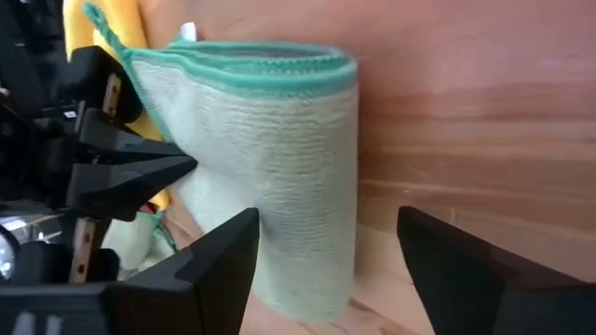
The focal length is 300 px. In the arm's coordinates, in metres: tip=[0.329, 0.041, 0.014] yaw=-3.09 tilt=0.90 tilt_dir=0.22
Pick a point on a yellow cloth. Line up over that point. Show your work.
Yellow cloth: at (128, 28)
Going straight down, the gripper lands at: (331, 219)
Error right in the image ≈ -0.239 m
Error up in the image ≈ 0.053 m
Image right, in the arm's axes = (cos(yaw), sin(yaw)) = (cos(-3.09), sin(-3.09)) = (-0.999, -0.052)
Image up, in the arm's axes = (-sin(yaw), cos(yaw)) = (0.052, -0.999)
Move = error right × image right + error up × image up = -0.239 × (-0.999, -0.052) + 0.053 × (0.052, -0.999) = (0.242, -0.041) m
New position = tip + move = (0.329, 0.041) + (0.242, -0.041) = (0.571, 0.000) m
Length of the move = √(0.242² + (-0.041)²) = 0.245 m
Lined up before the move (within 0.02 m)? 0.245 ≥ 0.02, so no
